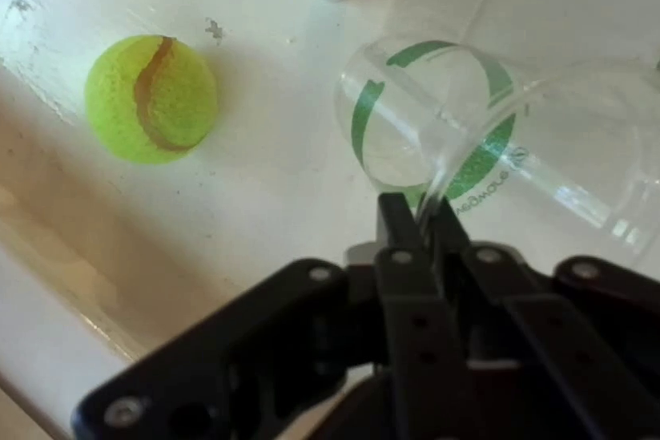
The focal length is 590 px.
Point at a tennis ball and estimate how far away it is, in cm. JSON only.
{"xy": [150, 84], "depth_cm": 26.1}
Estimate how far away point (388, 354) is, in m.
0.091
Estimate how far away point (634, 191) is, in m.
0.242
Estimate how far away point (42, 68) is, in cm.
35.4
